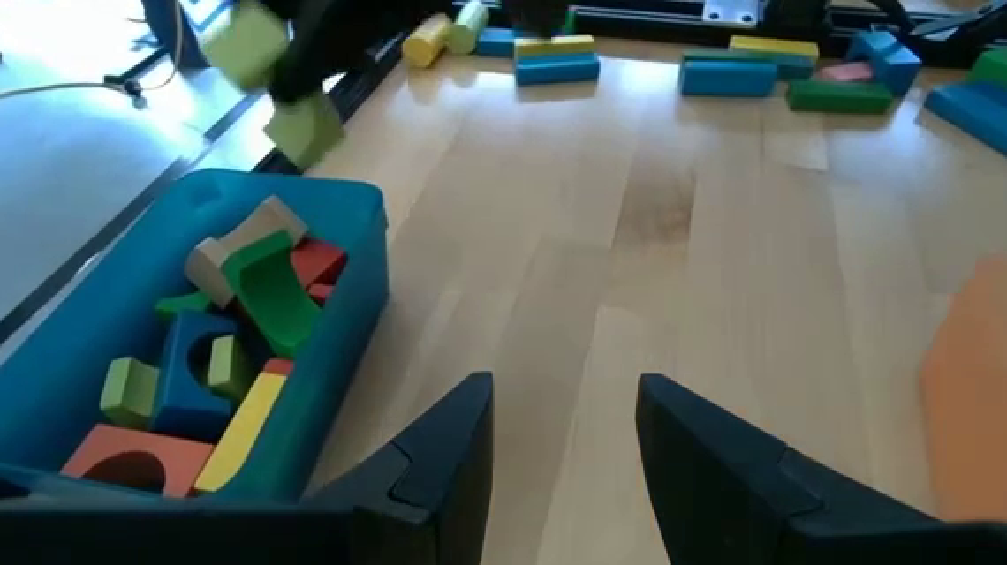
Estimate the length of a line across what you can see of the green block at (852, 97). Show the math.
True span ~ 8.1 cm
Opposite edges: (787, 94), (892, 100)
Apparent span = sqrt((892 - 787)**2 + (100 - 94)**2) = 105 px
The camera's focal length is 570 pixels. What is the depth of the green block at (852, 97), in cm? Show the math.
Depth = focal length * true span / apparent span = 570 * 8.1 / 105 = 44.0 cm
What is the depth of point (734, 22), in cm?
53.5
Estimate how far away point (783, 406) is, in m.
0.286
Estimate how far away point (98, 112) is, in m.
2.299
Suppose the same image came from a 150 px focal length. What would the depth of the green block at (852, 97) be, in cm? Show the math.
Depth = focal length * true span / apparent span = 150 * 8.1 / 105 = 11.6 cm
